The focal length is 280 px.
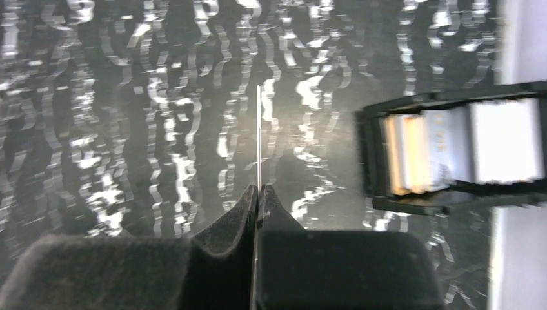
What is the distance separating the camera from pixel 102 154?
367mm

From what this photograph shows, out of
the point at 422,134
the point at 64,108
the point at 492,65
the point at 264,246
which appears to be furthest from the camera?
the point at 64,108

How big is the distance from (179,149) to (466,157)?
1.120 ft

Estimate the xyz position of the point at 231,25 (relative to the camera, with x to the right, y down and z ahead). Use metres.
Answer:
(-0.055, -0.170, 0.358)

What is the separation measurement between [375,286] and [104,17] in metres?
0.453

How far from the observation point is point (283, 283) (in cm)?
3.0

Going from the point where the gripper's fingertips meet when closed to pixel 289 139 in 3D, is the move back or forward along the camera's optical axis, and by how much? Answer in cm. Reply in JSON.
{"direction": "forward", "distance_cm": 20.8}

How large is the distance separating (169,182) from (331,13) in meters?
0.301

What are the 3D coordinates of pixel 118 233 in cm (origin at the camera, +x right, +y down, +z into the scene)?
(-20.6, 10.0, 36.8)

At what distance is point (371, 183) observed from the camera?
1.075 feet

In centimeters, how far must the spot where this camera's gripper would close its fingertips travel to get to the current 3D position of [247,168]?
21.2

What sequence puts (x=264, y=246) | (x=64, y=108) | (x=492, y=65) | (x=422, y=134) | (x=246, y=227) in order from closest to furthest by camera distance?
(x=264, y=246), (x=246, y=227), (x=422, y=134), (x=492, y=65), (x=64, y=108)

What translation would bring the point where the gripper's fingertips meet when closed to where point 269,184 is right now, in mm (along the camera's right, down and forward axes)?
(3, 16, 210)

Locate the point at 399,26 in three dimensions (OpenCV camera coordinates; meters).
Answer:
(0.158, -0.165, 0.349)

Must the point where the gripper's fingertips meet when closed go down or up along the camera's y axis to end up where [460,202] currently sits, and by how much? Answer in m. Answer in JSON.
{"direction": "down", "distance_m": 0.027}

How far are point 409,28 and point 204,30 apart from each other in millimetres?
260

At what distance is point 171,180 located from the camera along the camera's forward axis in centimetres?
36.4

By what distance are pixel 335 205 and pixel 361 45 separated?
0.204 m

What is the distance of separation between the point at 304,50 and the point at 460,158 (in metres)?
0.226

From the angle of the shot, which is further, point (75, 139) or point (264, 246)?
point (75, 139)

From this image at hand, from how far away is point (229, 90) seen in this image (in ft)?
1.178

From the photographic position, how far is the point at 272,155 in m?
0.359

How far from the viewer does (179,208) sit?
1.195 ft

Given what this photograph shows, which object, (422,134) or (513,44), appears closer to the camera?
(422,134)

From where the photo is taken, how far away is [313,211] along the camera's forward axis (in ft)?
1.175

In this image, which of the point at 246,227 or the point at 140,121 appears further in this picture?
the point at 140,121

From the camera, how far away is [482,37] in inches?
13.58
